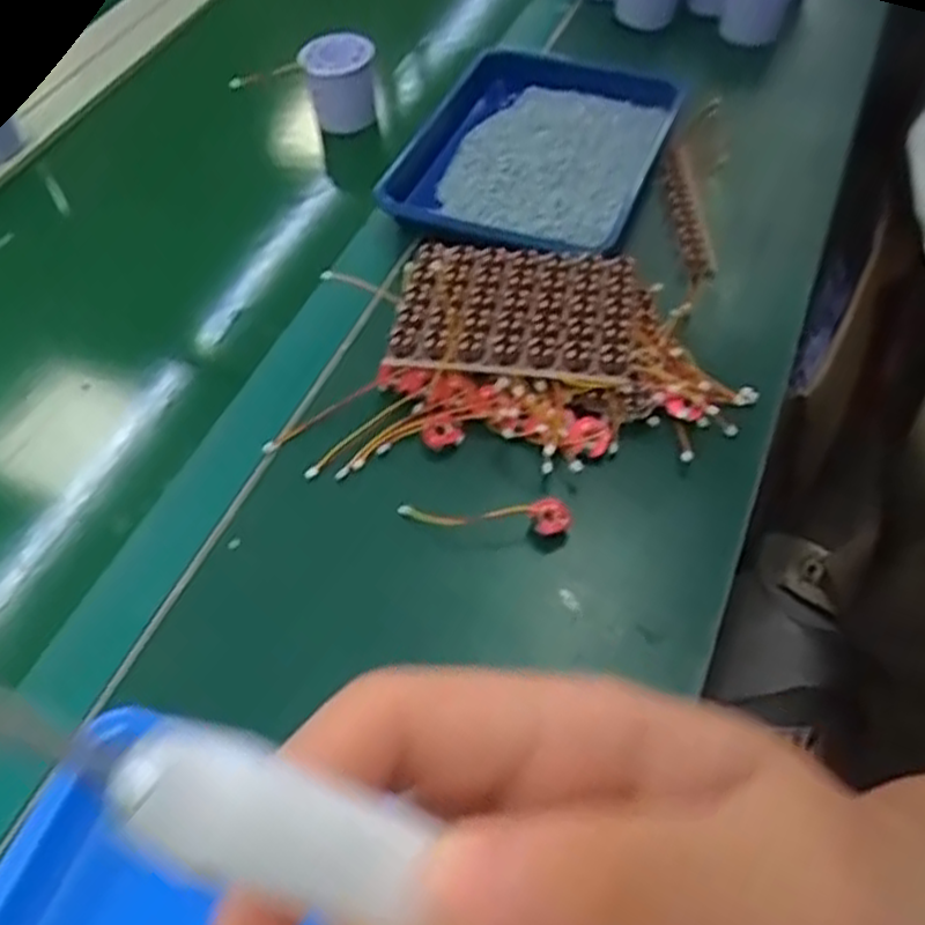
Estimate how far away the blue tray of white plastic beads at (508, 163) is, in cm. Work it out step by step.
Endpoints: (377, 200), (679, 92)
Real size: about 22.5 cm
Size in the image = sqrt((679 - 377)^2 + (200 - 92)^2) = 321 px
Focal length: about 870 px
Depth = focal length * real size / size in the image = 870 * 22.5 / 321 = 61.0 cm
